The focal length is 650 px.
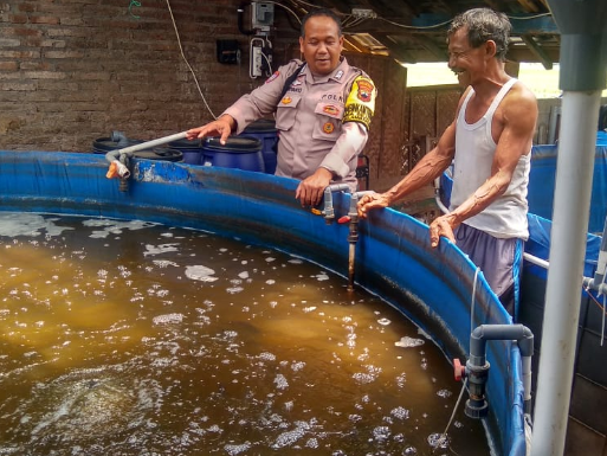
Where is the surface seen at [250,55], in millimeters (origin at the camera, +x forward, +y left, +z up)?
(7654, 632, 2047)

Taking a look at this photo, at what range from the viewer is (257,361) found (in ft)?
9.52

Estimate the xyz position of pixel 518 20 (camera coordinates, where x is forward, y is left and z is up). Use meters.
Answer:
(6.38, -2.08, 2.00)

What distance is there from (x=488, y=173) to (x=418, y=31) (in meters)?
4.72

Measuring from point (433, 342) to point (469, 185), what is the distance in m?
0.77

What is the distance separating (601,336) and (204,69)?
5697 millimetres

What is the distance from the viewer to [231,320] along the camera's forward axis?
10.9 ft

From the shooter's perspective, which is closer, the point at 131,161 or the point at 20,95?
the point at 131,161

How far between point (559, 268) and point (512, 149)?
168 cm

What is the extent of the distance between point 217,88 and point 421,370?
5577 mm

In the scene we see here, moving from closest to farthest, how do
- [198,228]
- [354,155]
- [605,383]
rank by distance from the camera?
[605,383] → [354,155] → [198,228]

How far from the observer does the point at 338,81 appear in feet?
13.5

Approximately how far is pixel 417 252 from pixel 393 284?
33 centimetres

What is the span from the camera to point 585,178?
1.15 metres

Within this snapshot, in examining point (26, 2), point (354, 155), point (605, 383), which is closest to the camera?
point (605, 383)

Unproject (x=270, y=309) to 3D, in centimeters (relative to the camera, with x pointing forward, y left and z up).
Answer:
(345, 18, -44)

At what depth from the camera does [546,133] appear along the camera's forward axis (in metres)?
10.3

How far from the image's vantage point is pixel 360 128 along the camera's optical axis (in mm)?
4007

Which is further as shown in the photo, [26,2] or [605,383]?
[26,2]

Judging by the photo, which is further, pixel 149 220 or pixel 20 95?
pixel 20 95

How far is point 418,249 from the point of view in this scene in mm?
3279

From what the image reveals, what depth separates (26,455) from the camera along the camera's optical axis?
7.20ft

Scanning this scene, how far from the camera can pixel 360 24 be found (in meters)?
7.50
